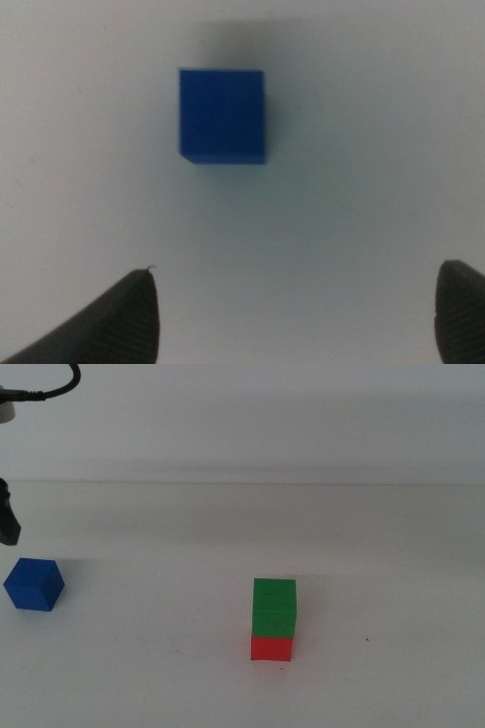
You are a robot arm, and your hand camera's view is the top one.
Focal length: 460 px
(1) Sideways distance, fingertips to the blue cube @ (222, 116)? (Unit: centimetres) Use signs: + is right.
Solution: -3.7
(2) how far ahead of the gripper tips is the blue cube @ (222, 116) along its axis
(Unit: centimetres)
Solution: 15.7
